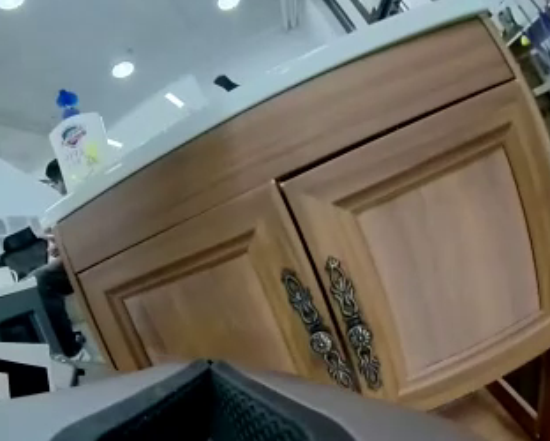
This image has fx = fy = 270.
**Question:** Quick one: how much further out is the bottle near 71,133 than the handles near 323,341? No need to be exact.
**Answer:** 3 inches

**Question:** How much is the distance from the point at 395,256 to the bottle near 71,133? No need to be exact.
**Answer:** 18 inches

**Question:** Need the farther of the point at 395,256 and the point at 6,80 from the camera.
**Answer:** the point at 6,80

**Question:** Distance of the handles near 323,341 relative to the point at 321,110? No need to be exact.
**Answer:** 9 inches

